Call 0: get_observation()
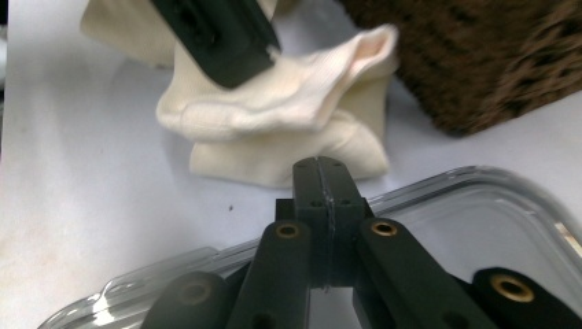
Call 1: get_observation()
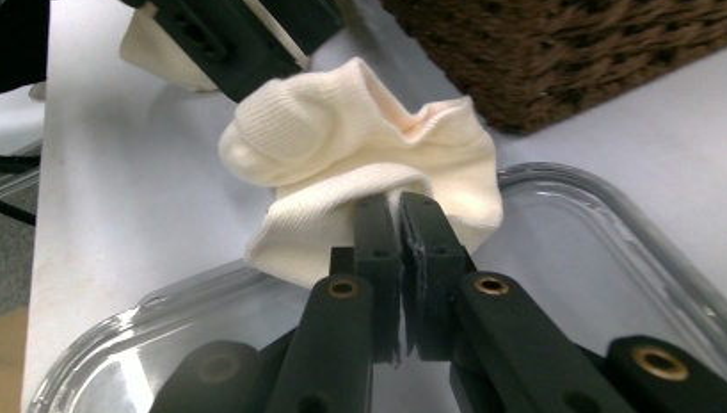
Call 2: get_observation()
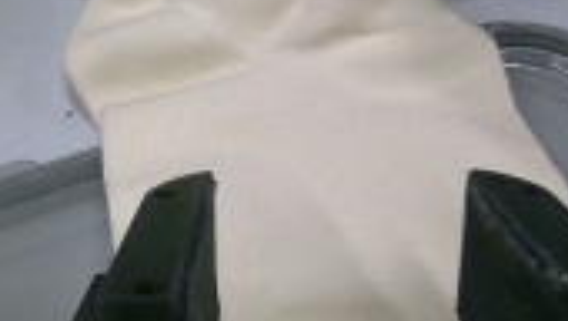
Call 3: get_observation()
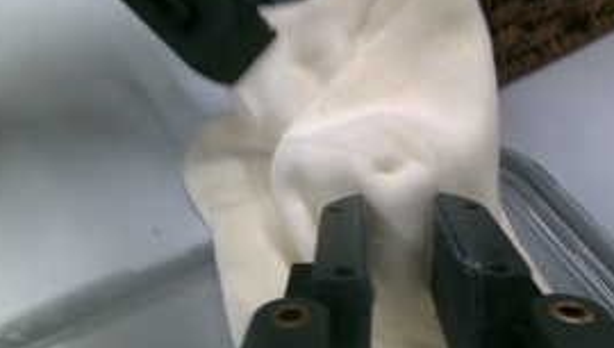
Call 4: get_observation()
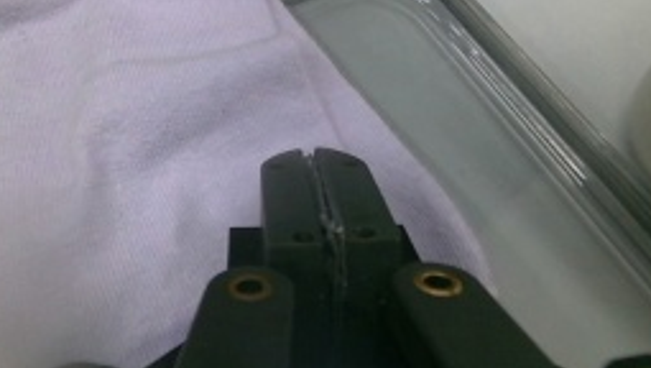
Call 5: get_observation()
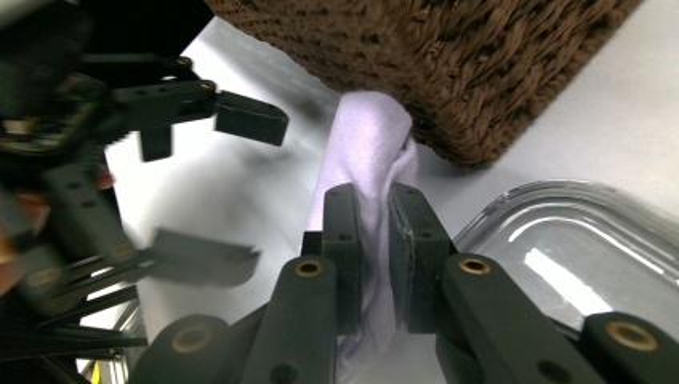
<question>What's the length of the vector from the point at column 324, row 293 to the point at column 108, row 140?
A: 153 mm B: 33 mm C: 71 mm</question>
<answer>A</answer>
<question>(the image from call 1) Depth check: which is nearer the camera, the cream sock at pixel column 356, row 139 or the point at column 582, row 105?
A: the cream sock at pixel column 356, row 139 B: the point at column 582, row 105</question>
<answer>A</answer>
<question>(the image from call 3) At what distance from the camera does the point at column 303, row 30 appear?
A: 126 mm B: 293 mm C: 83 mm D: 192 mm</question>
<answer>A</answer>
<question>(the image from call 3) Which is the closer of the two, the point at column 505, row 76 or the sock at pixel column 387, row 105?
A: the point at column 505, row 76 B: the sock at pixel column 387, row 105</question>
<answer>B</answer>
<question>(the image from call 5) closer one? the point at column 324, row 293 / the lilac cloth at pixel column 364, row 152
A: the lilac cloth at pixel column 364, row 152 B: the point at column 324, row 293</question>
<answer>B</answer>
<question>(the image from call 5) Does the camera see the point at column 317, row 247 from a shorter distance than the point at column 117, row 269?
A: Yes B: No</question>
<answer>A</answer>
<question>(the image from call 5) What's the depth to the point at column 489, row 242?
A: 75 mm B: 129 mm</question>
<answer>B</answer>
